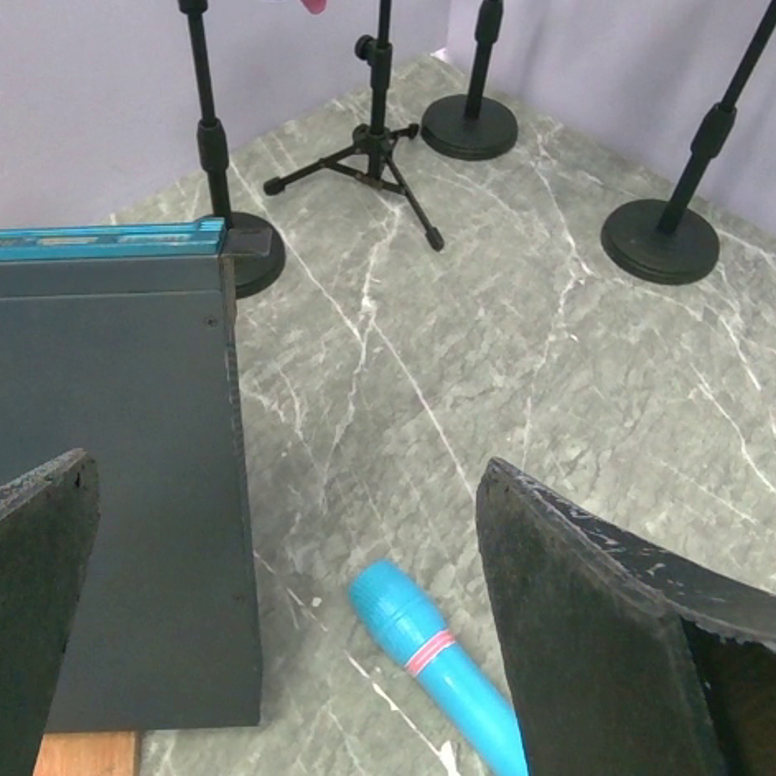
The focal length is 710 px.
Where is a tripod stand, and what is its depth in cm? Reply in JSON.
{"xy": [373, 137], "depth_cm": 70.0}
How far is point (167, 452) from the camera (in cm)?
33.3
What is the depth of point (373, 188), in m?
0.760
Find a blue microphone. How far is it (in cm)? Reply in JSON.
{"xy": [397, 612], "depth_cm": 44.7}
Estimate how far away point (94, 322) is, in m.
0.303
